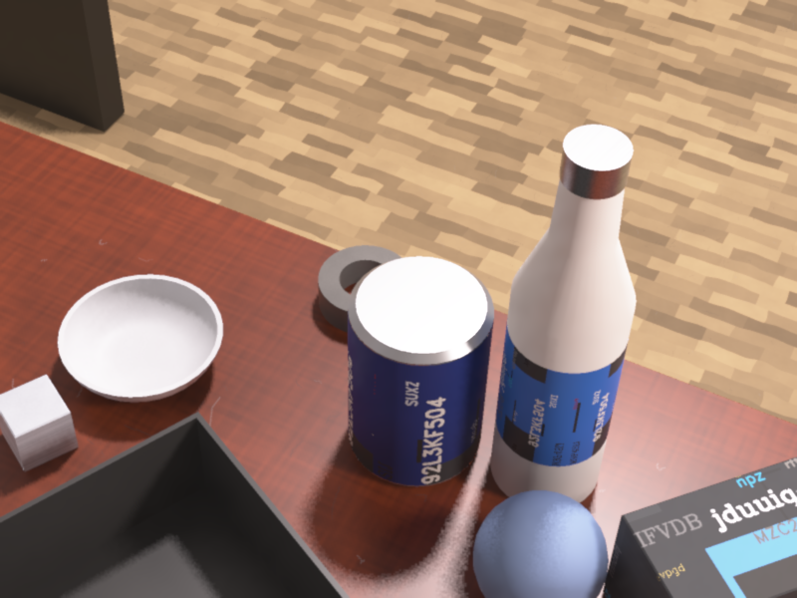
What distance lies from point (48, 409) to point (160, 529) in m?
0.090

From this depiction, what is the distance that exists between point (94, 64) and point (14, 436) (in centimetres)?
124.7

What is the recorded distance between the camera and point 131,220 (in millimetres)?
895

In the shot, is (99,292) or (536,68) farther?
(536,68)

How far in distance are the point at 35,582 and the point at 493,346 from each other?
0.963 feet

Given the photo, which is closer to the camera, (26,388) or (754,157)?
(26,388)

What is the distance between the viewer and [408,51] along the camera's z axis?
213.8cm

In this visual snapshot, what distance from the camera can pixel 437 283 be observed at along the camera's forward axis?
2.333ft

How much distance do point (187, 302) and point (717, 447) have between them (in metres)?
0.318

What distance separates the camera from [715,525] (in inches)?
26.05

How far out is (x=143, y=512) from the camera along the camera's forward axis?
28.77 inches

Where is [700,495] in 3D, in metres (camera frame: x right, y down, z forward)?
(0.146, 0.095, 0.673)

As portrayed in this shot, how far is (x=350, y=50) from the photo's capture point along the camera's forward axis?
2.136 metres

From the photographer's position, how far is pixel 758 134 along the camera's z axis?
79.64 inches

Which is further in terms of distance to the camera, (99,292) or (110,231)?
(110,231)

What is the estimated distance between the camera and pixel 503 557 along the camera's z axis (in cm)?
66.4

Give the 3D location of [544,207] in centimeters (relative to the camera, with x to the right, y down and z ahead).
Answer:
(20.0, -12.5, 190.6)
